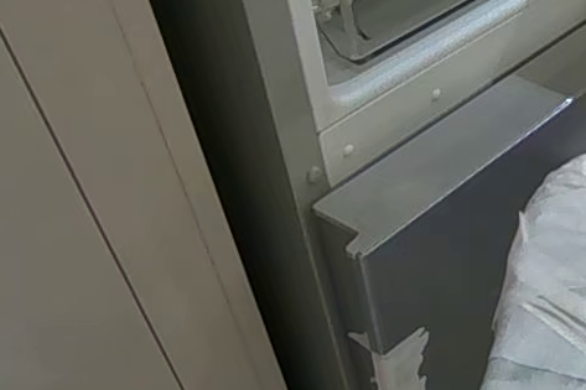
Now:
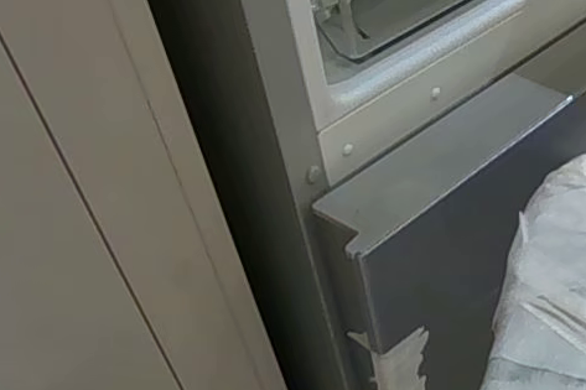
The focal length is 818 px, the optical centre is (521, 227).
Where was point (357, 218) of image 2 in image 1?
[358, 219]
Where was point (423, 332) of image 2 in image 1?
[423, 333]
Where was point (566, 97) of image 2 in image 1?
[566, 98]
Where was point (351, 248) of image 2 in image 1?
[351, 248]
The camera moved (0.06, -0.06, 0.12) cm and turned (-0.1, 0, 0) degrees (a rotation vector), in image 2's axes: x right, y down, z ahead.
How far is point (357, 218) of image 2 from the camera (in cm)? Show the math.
Same point in image 1: (358, 219)
Lens distortion: small
Corrected for the turn = (358, 219) rotated by (0.1, 0, 0) degrees = (358, 218)
Parallax in x = 358 - 357 = 1 px, too small to triangulate
Depth ≈ 49.2 cm
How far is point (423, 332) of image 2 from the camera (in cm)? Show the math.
Same point in image 1: (423, 333)
Lens distortion: small
Corrected for the turn = (423, 333) rotated by (0.1, 0, 0) degrees = (423, 332)
Parallax in x = 423 - 423 = 0 px, too small to triangulate
Depth ≈ 56.6 cm
